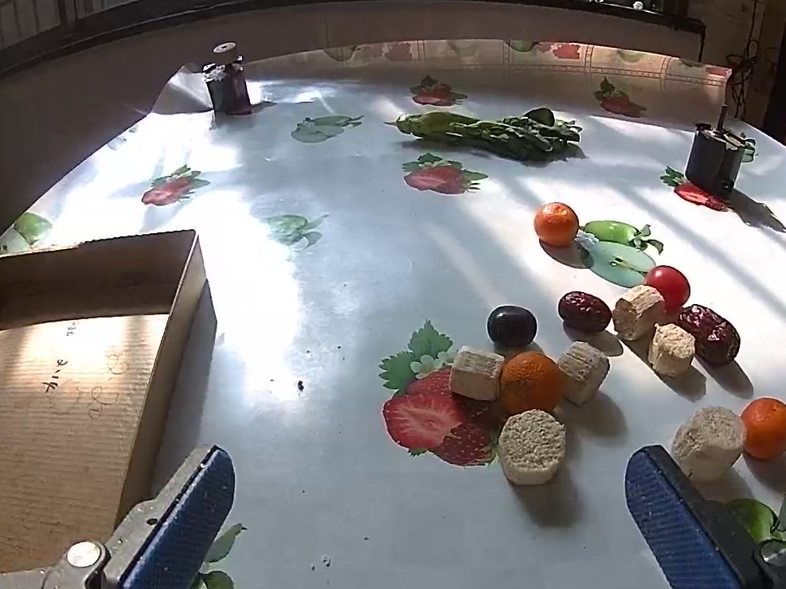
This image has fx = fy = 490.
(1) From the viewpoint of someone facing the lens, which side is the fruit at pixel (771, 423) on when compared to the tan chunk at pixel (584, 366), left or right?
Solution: left
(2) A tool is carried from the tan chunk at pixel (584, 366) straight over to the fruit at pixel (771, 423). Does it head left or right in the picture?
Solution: right
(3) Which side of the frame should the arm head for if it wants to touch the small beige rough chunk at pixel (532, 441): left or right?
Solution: right
